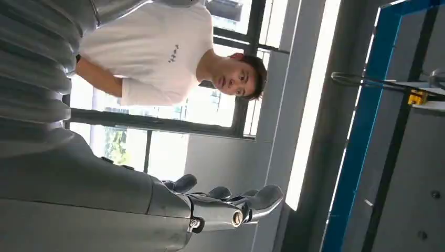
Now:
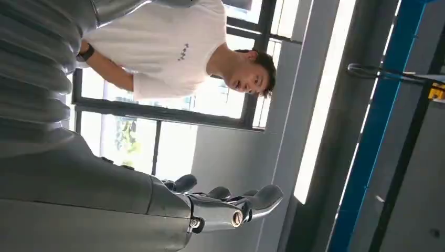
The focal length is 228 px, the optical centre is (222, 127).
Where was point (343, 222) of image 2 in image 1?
[334, 227]
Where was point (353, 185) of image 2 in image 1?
[342, 190]
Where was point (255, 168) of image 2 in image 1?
[247, 177]
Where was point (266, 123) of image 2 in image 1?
[257, 131]
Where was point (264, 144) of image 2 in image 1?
[255, 152]
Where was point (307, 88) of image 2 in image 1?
[296, 97]
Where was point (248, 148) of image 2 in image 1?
[239, 156]
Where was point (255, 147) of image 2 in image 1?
[247, 155]
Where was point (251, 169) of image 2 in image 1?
[242, 178]
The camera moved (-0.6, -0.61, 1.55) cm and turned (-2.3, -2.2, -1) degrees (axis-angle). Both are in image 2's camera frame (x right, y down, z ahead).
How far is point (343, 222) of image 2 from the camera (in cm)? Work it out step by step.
Match in image 1: (334, 227)
Lens distortion: small
Without the rotation = (334, 227) rotated by (2.3, 2.2, 1) degrees = (341, 220)
Parallax in x = 341 − 343 = -2 px, too small to triangulate
Depth ≈ 160.3 cm
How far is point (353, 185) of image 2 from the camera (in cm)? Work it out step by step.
Match in image 1: (342, 190)
Lens distortion: small
Without the rotation = (342, 190) rotated by (2.3, 2.2, 1) degrees = (351, 184)
Parallax in x = 351 − 353 = -2 px, too small to triangulate
Depth ≈ 156.3 cm
